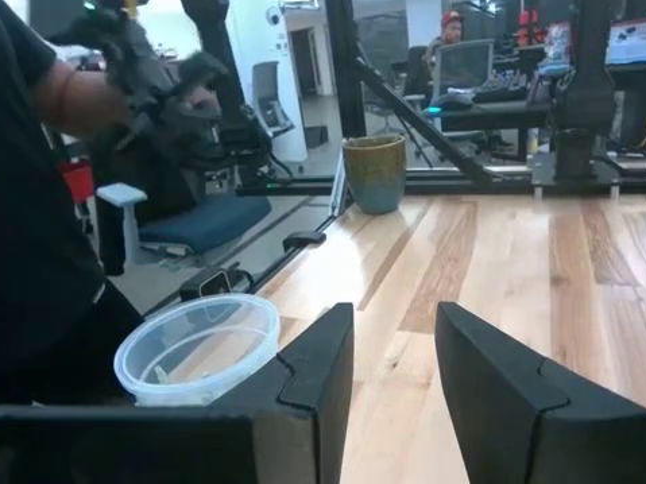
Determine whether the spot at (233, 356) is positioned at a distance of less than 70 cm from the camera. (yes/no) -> yes
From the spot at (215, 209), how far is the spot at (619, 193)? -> 157.3 cm
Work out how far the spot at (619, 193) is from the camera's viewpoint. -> 63.8 cm
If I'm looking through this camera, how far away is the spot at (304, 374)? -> 6.9 cm
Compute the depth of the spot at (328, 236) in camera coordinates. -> 65.7 cm
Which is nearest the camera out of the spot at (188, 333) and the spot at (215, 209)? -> the spot at (188, 333)
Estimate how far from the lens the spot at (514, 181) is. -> 70.3 cm
